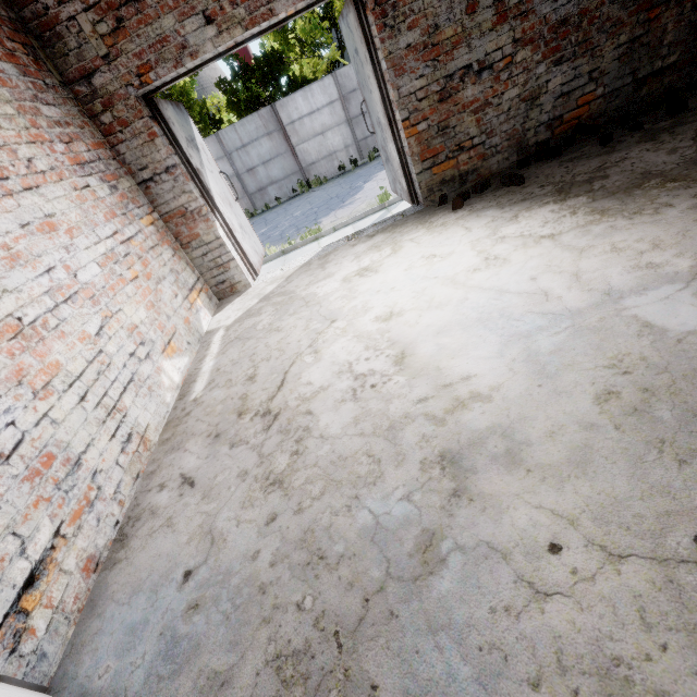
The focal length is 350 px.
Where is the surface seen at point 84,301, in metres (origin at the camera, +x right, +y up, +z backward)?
(-1.85, 0.33, -2.45)

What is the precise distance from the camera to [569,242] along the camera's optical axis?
248 centimetres

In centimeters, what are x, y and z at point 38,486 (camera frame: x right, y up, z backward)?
(-152, -67, -171)

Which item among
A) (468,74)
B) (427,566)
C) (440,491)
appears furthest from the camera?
(468,74)

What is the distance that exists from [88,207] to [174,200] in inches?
45.9

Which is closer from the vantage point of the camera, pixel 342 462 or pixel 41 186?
pixel 342 462

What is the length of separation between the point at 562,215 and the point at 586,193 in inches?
15.3

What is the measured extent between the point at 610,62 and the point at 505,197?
1.96 metres

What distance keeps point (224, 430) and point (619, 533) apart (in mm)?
2095

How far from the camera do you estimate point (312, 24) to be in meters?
18.9

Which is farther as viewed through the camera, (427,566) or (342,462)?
(342,462)

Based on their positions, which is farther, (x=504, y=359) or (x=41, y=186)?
(x=41, y=186)

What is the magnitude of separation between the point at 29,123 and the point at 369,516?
3.66m

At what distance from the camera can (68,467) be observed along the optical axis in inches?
73.9

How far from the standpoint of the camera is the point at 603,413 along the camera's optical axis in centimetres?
142

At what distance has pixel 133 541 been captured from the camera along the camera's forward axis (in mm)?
1887

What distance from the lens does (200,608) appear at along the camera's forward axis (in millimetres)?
1449

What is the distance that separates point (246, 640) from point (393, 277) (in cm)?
266

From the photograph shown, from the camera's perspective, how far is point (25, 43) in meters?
2.96

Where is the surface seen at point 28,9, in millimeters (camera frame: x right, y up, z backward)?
(-2759, 2928, -3008)

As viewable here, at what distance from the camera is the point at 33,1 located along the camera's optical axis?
2.99 m

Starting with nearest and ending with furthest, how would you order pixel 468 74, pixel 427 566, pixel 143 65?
pixel 427 566
pixel 143 65
pixel 468 74

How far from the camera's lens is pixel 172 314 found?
136 inches
